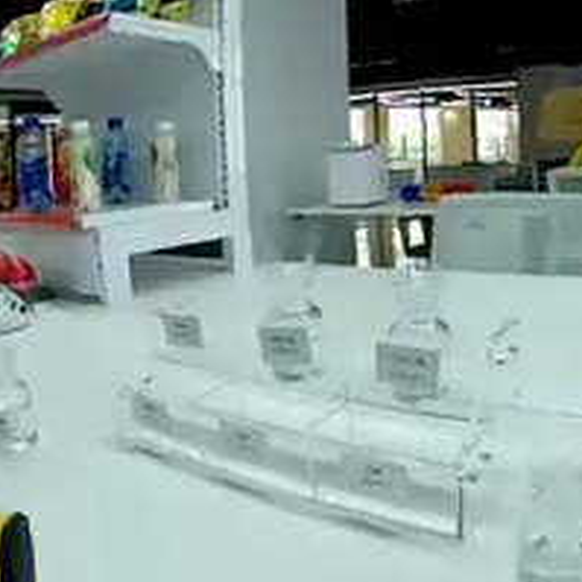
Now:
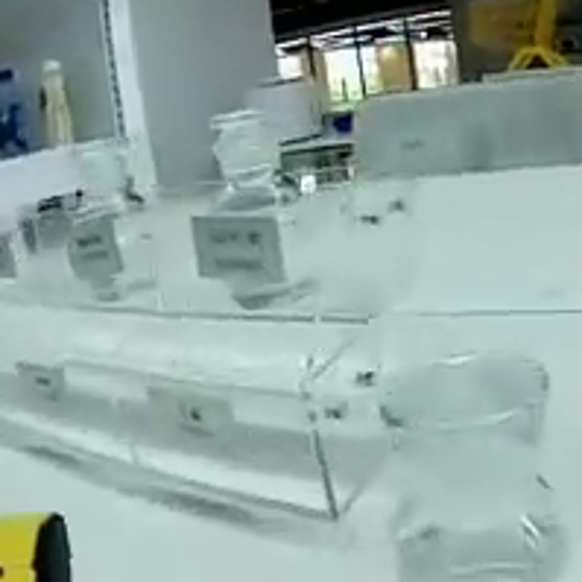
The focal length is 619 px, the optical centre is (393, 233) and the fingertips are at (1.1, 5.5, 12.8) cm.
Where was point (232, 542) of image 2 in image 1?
[387, 550]
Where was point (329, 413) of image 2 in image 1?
[468, 478]
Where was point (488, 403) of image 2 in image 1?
[577, 484]
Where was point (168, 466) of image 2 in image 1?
[343, 502]
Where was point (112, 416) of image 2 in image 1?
[303, 467]
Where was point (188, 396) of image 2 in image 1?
[372, 460]
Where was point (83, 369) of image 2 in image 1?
[285, 434]
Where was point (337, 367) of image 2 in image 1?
[475, 450]
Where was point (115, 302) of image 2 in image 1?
[296, 383]
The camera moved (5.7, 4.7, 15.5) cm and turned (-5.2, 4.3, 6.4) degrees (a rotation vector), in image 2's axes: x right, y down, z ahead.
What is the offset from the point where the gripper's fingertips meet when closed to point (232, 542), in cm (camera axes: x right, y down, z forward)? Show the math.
Same point in image 1: (387, 550)
Lens distortion: too large to triangulate
Depth ≈ 21.6 cm
Right of the camera ≈ -6.3 cm
Down from the camera ≈ 12.2 cm
Offset = (right, down, depth) − fingertips = (-6.3, 12.2, 21.6) − (1.1, 5.5, 12.8) = (-7.4, 6.7, 8.8) cm
Between the fingers? no
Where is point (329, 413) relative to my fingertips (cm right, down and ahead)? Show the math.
Same point in image 1: (468, 478)
Lens distortion: too large to triangulate
Depth ≈ 22.7 cm
Right of the camera ≈ -2.4 cm
Down from the camera ≈ 6.9 cm
Offset = (right, down, depth) − fingertips = (-2.4, 6.9, 22.7) − (1.1, 5.5, 12.8) = (-3.5, 1.4, 9.9) cm
Between the fingers? no
